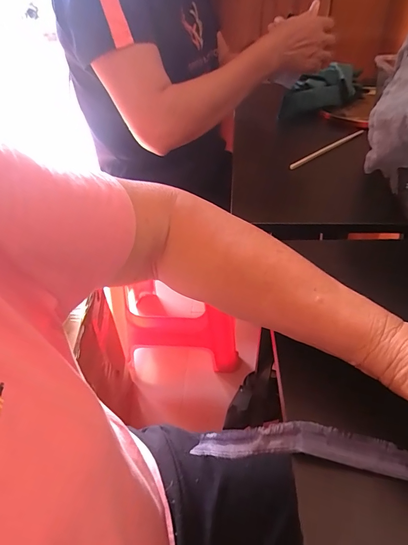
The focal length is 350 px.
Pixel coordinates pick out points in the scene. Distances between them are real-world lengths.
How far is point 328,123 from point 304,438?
2.457 ft

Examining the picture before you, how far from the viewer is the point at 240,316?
0.315 metres

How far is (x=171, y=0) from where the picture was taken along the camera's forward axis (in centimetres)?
63.5

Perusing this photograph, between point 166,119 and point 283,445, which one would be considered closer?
point 283,445

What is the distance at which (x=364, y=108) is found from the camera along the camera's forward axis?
88.8 centimetres

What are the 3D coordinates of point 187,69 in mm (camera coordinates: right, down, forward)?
(-33, -407, 707)

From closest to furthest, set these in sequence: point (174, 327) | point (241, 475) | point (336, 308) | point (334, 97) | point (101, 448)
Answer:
point (101, 448)
point (336, 308)
point (241, 475)
point (334, 97)
point (174, 327)

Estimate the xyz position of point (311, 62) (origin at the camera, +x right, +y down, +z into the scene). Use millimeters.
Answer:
(192, -372, 627)

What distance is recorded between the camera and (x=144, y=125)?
568 mm

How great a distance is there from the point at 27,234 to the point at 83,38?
47.9cm

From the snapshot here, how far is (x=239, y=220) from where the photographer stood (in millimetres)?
320

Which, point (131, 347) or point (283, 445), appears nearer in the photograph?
point (283, 445)

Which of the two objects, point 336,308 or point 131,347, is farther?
point 131,347

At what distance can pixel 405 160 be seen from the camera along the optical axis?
1.367 feet

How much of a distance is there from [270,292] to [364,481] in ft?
0.466

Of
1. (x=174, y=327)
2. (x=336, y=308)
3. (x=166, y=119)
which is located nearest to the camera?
(x=336, y=308)

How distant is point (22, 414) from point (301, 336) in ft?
0.671

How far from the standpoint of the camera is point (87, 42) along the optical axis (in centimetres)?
55.1

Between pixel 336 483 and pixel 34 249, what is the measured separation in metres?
0.251

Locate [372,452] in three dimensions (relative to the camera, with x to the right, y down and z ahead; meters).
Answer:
(0.112, 0.119, 0.234)

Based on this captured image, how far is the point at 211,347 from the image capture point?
1.101 m

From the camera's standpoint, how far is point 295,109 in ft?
2.778

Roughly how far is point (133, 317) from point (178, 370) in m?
0.291
